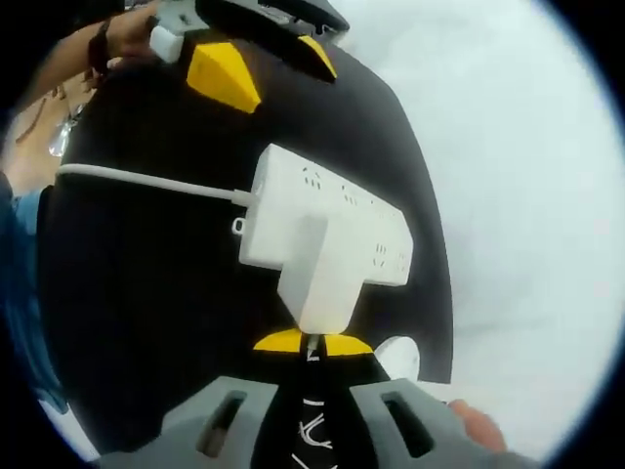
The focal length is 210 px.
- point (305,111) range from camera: 24 cm
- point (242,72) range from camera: 7 cm
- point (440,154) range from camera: 46 cm
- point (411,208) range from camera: 35 cm
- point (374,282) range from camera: 21 cm
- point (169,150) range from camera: 13 cm
